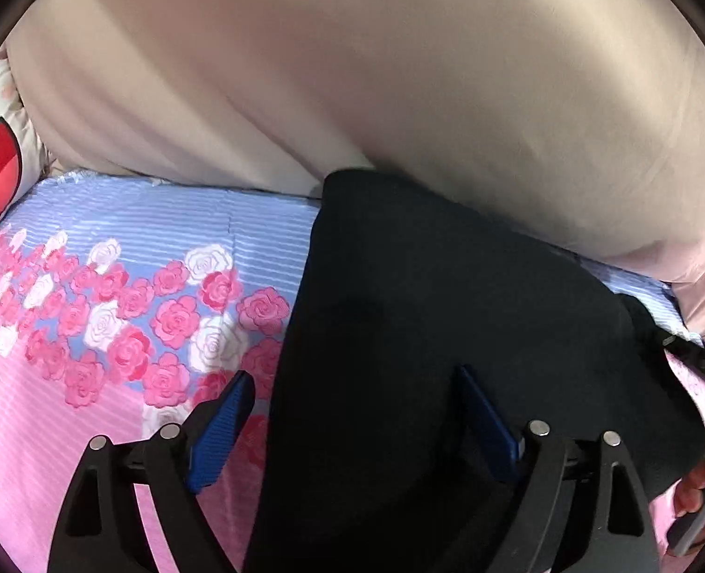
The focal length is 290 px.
Are the camera and the beige pillow at pixel (401, 104) separated by more than 0.09 metres? Write 1 for yes and 0 for no.
1

Not the pixel distance, the real one: how far is the beige pillow at pixel (401, 104) from point (242, 390), in m? Just the number.
0.159

which one is more distant point (343, 64) or point (203, 341)
point (203, 341)

What's the distance from my viewpoint to point (391, 135), in m? Just the number.
0.157

What is the true 3D distance from point (131, 411) to point (467, 286), in m? Just the number.
0.204

How far is point (343, 64) away from point (464, 293), in m? Just the number.
0.139

Tell me the distance from the viewpoint to point (464, 293). Use m. Just the number.
0.152

Need depth of point (242, 390) from the camera. Use m. Just the number.
0.105

